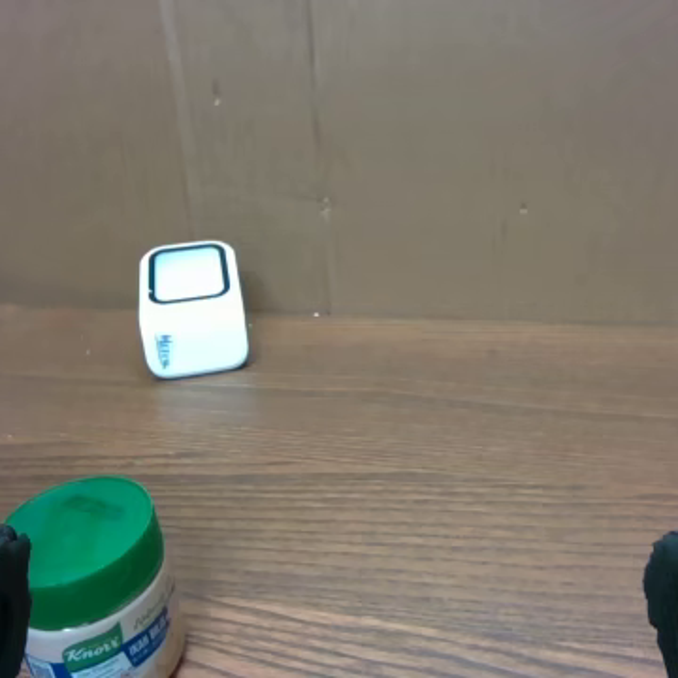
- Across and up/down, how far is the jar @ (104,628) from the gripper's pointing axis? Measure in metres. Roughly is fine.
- 0.10 m left and 0.13 m down
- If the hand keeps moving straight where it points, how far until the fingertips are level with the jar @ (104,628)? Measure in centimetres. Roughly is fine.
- approximately 10 cm
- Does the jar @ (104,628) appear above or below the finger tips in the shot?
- below
